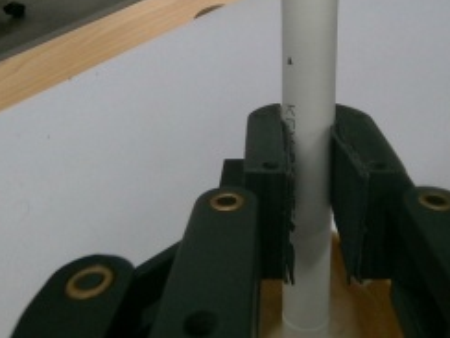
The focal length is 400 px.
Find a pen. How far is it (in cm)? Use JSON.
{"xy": [308, 61], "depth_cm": 8.7}
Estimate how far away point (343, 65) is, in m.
0.300
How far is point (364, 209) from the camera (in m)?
0.076
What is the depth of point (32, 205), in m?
0.229
